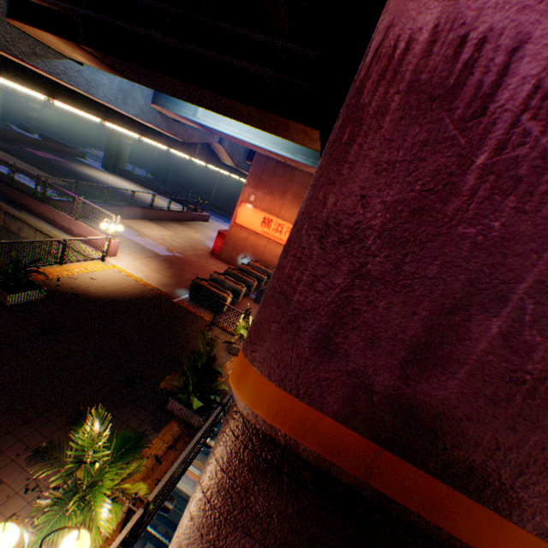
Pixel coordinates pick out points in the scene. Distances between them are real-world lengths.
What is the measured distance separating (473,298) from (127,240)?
19.1 meters

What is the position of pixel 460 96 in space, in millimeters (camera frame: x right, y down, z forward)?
(996, -950, 1465)

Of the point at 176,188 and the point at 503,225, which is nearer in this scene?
the point at 503,225

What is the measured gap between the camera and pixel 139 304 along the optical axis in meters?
11.3

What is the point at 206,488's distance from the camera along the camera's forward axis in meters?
2.60

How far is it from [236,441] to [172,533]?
42.6 feet

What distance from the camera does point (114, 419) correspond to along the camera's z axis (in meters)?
6.51

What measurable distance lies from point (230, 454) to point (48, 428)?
5765 mm

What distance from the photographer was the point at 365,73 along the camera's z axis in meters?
1.69

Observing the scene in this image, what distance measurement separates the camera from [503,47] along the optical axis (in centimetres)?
138

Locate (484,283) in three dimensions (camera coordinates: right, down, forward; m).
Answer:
(1.21, 0.06, 1.57)

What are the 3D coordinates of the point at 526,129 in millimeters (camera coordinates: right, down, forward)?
(1297, -742, 1409)

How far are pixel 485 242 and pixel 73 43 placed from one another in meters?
10.0

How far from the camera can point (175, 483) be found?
5672mm

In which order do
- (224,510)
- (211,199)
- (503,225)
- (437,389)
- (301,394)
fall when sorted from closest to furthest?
(503,225)
(437,389)
(301,394)
(224,510)
(211,199)

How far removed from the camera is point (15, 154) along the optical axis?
88.0 feet

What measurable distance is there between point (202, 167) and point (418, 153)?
50245 mm

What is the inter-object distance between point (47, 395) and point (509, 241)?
8765mm

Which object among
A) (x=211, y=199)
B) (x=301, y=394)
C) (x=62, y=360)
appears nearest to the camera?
(x=301, y=394)

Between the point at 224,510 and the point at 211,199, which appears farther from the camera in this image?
the point at 211,199

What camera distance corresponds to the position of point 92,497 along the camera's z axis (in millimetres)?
3779

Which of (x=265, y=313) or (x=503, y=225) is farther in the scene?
(x=265, y=313)

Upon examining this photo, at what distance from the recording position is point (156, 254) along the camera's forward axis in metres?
17.0
